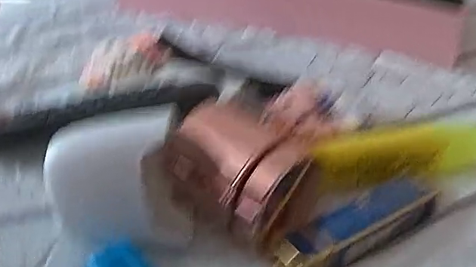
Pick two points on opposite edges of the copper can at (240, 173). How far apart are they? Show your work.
True size ≈ 4.2 cm
Endpoints: (210, 221), (269, 130)
Size in the image = √((269 - 210)² + (221 - 130)²) = 108 px
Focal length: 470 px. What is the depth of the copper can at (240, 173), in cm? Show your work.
Depth = focal length × true size / size in the image = 470 × 4.2 / 108 = 18.3 cm
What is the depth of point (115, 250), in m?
0.17
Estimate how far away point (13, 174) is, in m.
0.21
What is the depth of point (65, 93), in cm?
27.3
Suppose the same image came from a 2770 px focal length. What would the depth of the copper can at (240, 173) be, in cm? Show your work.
Depth = focal length × true size / size in the image = 2770 × 4.2 / 108 = 107.7 cm
